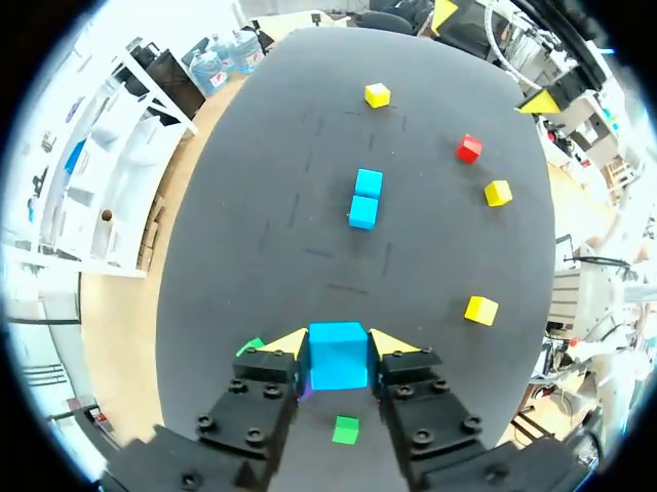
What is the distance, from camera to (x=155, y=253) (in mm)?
1095

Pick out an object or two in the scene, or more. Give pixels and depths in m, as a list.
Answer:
- table [308, 256]: 0.272 m
- blue cube [337, 356]: 0.099 m

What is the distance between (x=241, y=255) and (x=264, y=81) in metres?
0.369

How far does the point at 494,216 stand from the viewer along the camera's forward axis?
0.264 meters

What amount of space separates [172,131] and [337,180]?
1619 millimetres

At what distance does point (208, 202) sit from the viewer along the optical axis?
0.293m

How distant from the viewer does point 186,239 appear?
286mm

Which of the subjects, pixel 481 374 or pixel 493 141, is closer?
pixel 481 374

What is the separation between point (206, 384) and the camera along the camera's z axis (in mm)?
251

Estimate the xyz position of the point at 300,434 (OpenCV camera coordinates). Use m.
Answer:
(-0.057, 0.277, 0.234)

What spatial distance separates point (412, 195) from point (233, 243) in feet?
0.844

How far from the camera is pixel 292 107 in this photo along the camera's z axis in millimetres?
312

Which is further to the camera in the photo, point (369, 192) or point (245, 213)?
point (245, 213)

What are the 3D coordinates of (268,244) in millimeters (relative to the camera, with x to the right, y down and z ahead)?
(-93, -8, 277)

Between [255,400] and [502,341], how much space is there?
344 millimetres

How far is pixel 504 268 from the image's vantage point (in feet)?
0.827

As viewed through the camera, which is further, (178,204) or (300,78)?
(178,204)

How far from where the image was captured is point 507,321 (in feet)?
0.787
